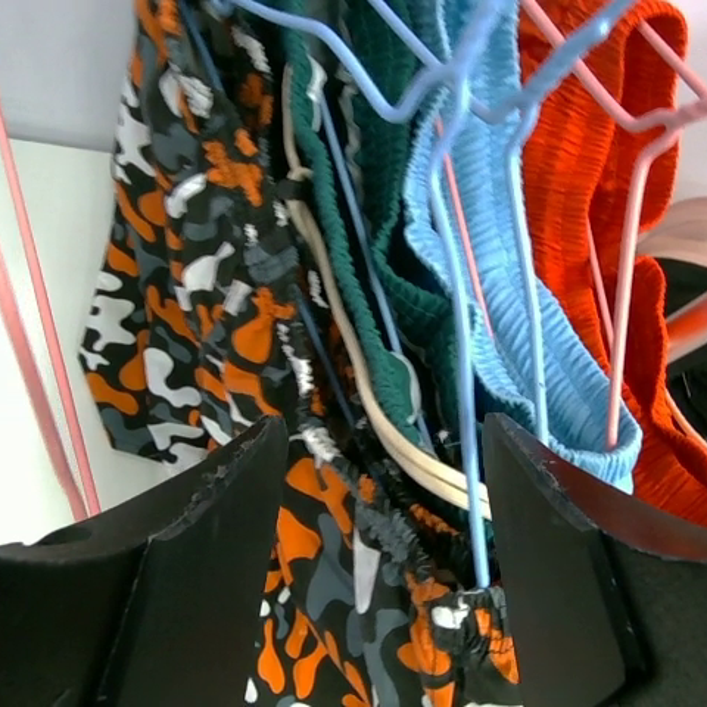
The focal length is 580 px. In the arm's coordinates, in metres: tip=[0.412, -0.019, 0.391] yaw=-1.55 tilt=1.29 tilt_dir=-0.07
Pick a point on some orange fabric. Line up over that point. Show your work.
Orange fabric: pixel (579, 158)
Going straight down, the gripper lands at: (328, 468)
Gap right in the picture ~ 0.124 m
Gap up in the picture ~ 0.164 m
Picture right, in the arm's axes = (cos(yaw), sin(yaw)) = (cos(-1.55), sin(-1.55)) = (0.021, -1.000)
Picture up, in the arm's axes = (-sin(yaw), cos(yaw)) = (1.000, 0.021)
Move = gap right * picture right + gap up * picture up = 0.124 * (0.021, -1.000) + 0.164 * (1.000, 0.021) = (0.167, -0.121) m
Goal = tip + move = (0.412, -0.019) + (0.167, -0.121) = (0.579, -0.140) m
Distance to move = sqrt(0.167**2 + (-0.121)**2) = 0.206 m
Lined up to begin with (within 0.02 m)? 0.206 >= 0.02, so no
